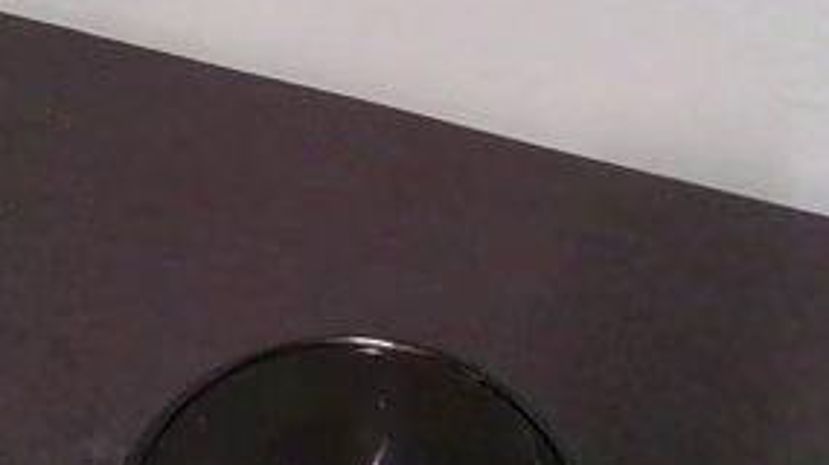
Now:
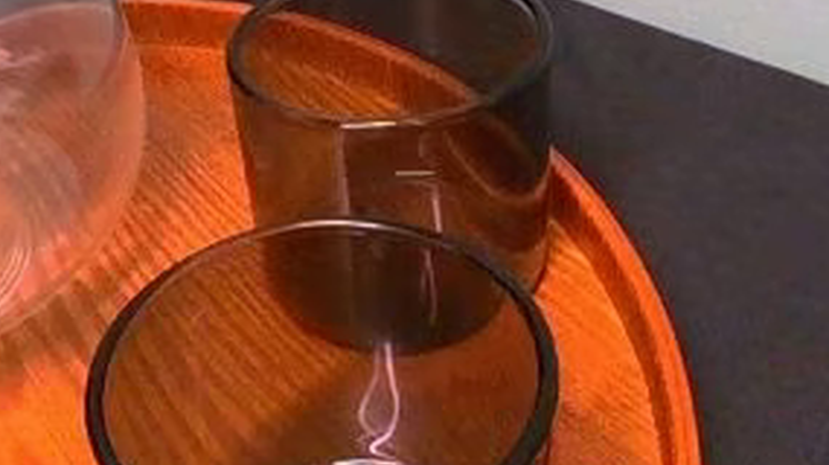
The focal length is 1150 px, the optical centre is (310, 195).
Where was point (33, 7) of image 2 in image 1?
out of view
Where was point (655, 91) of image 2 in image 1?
out of view
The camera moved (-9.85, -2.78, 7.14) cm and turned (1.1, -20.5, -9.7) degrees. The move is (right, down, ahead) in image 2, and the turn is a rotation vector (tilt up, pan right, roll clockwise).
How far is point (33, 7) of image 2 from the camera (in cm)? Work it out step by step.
Match in image 1: out of view, so can't triangulate
Depth by eye: about 24.6 cm
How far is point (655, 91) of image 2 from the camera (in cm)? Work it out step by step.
Match in image 1: out of view, so can't triangulate
Depth by eye: about 32.3 cm
